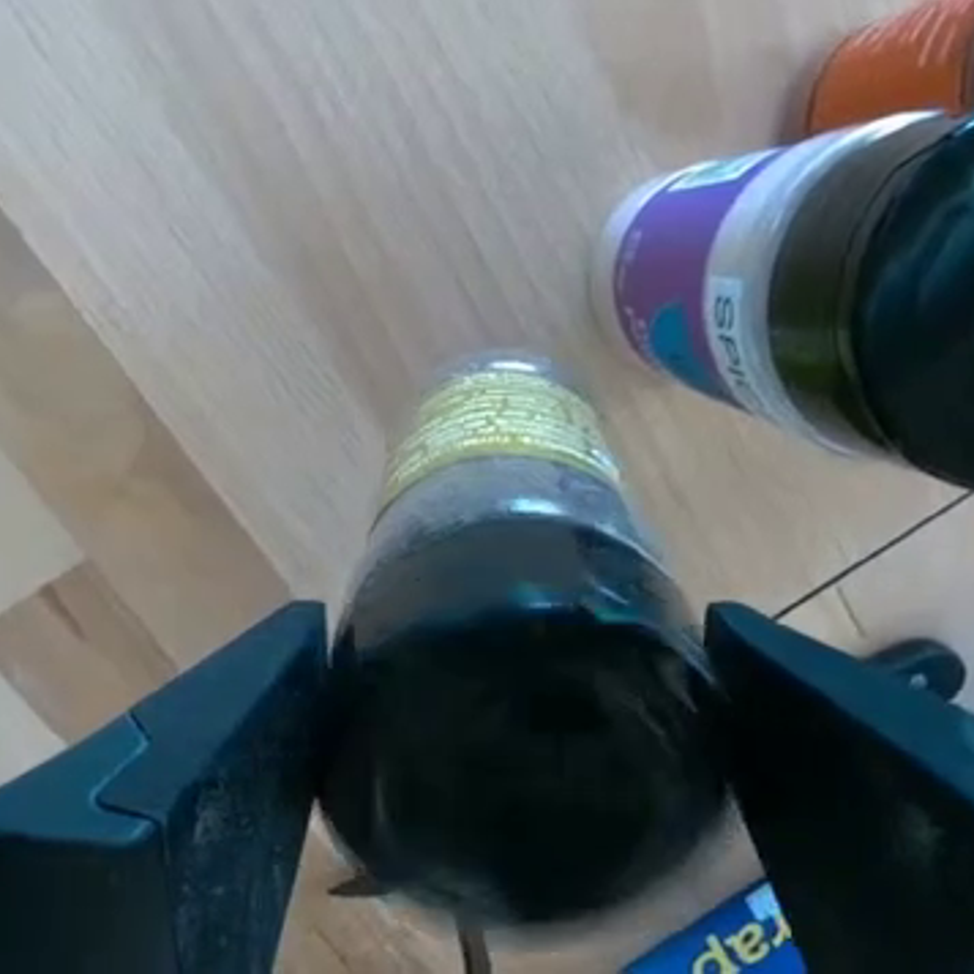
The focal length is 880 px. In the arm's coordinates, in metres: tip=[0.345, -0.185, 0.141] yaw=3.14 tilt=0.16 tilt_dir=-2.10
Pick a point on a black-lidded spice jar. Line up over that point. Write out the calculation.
Black-lidded spice jar: at (525, 778)
Spot straight below the gripper: (521, 634)
Error right in the picture ~ -0.004 m
Error up in the picture ~ -0.004 m
Picture right, in the arm's axes = (cos(yaw), sin(yaw)) = (cos(3.14), sin(3.14)) = (-1.000, 0.002)
Picture up, in the arm's axes = (-sin(yaw), cos(yaw)) = (-0.002, -1.000)
Move = error right * picture right + error up * picture up = -0.004 * (-1.000, 0.002) + (-0.004) * (-0.002, -1.000) = (0.004, 0.004) m
Target = tip + move = (0.345, -0.185) + (0.004, 0.004) = (0.349, -0.181) m
Length of the move = sqrt(0.004**2 + 0.004**2) = 0.006 m
Lined up before the move (within 0.02 m)? 0.006 < 0.02, so yes
